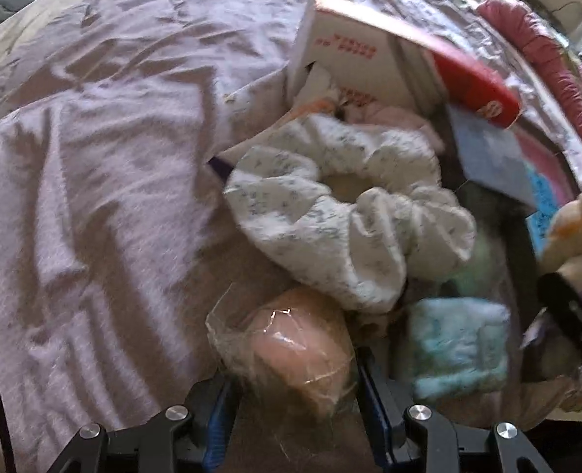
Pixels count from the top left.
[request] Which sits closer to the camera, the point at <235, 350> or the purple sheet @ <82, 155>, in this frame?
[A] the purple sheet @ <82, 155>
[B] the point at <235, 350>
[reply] B
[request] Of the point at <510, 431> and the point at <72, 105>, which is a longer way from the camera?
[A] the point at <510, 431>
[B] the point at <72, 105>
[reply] B
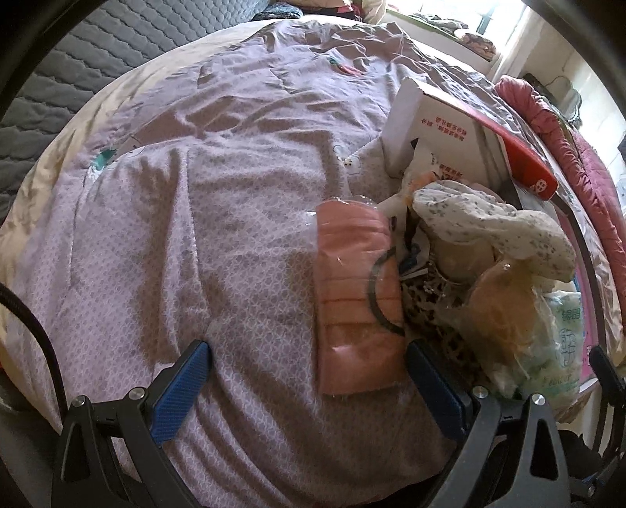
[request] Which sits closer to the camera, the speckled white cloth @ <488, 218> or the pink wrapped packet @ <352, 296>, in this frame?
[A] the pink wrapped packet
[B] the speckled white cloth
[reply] B
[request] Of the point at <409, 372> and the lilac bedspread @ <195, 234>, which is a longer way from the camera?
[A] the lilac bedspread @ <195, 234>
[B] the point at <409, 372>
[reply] A
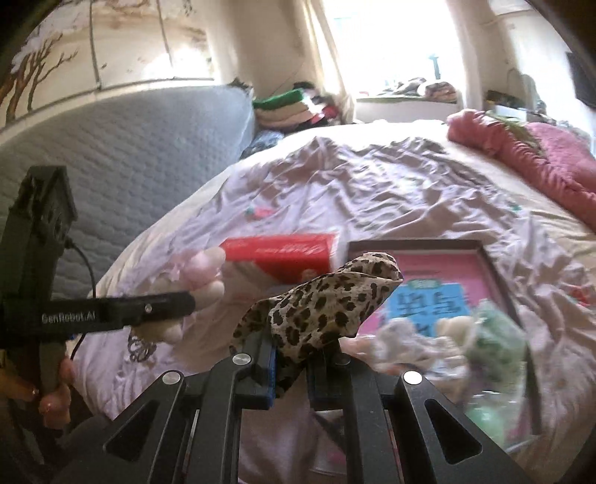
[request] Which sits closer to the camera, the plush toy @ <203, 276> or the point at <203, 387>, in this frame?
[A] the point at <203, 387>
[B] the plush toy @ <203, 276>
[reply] A
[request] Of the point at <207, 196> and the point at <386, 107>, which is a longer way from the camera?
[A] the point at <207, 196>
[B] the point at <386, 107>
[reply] B
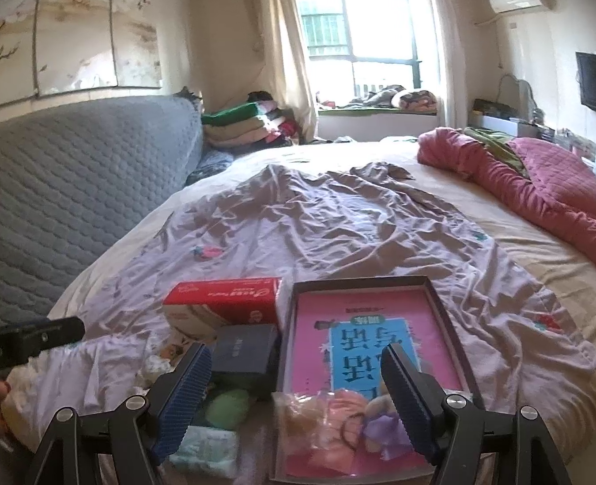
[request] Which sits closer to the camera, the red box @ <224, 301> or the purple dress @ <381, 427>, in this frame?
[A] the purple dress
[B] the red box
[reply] A
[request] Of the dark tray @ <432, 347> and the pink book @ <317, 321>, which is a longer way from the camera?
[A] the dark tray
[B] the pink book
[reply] B
